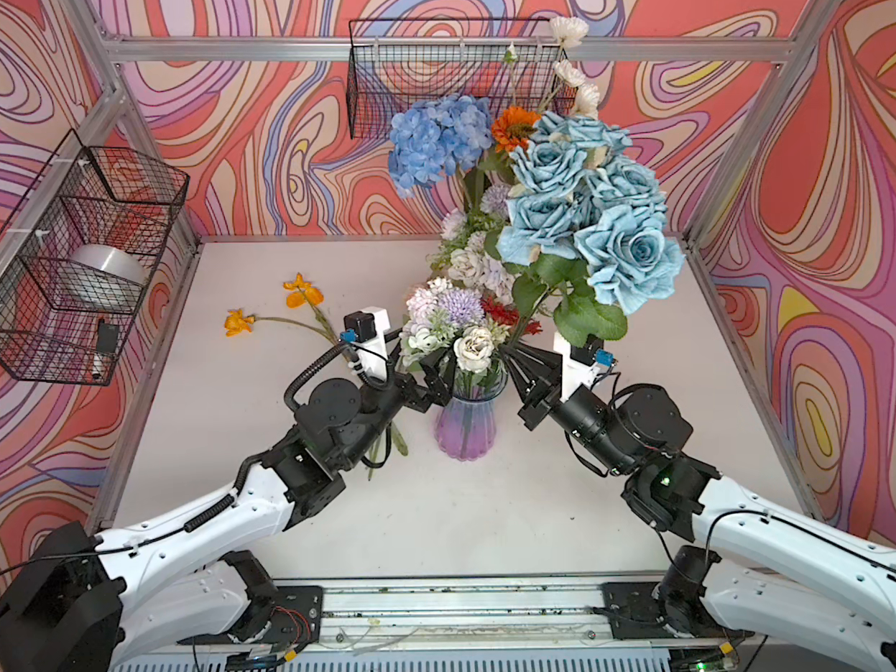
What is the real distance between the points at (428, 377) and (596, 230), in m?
0.288
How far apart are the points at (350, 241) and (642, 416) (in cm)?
87.2
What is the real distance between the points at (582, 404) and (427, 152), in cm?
38.9
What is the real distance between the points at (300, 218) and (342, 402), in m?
0.757
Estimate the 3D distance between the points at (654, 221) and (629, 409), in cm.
20.6
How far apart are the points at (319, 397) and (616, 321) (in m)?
0.319
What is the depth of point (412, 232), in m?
1.279
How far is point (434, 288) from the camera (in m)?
0.730
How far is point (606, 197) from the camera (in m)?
0.485
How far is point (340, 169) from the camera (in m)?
1.142
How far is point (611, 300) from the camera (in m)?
0.453
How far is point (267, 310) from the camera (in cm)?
110.4
